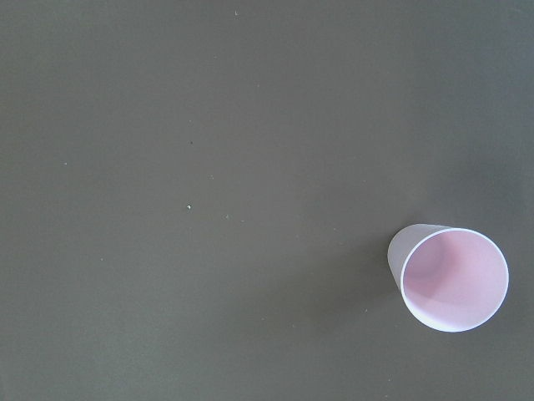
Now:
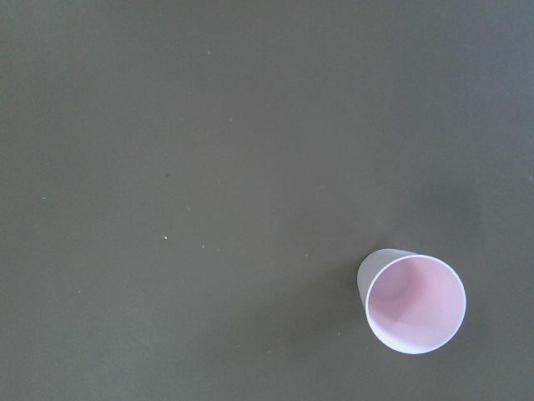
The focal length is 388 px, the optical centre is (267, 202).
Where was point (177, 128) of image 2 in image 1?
[202, 92]
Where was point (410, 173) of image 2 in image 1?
[448, 143]
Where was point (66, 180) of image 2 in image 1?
[88, 146]
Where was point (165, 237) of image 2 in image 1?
[189, 207]
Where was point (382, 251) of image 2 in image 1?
[415, 225]
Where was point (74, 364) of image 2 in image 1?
[96, 333]
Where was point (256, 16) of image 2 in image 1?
out of view
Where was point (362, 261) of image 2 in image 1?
[394, 236]
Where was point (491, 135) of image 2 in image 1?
out of view
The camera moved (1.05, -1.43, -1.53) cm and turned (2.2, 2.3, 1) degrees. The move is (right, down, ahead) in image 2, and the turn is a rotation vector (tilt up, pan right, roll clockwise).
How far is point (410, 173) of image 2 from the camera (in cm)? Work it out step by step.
Same point in image 1: (448, 143)
Lens distortion: small
With the camera's turn undone = (448, 143) rotated by (-2.2, -2.3, -1) degrees = (428, 156)
Parallax in x = 428 - 410 = 18 px
Pixels from centre = 428 - 267 = 161 px
Depth = (focal length * move right - pixels from centre * move ahead) / parallax = (388 * 1.05 - 161 * (-1.53)) / 18 = (407.4 - (-246.33)) / 18 = 653.73 / 18 = 36.3 cm
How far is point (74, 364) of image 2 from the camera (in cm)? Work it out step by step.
Same point in image 1: (96, 333)
Lens distortion: small
With the camera's turn undone = (96, 333) rotated by (-2.2, -2.3, -1) degrees = (77, 356)
Parallax in y = 356 - 364 = -8 px, too small to triangulate
Depth ≈ 38.8 cm
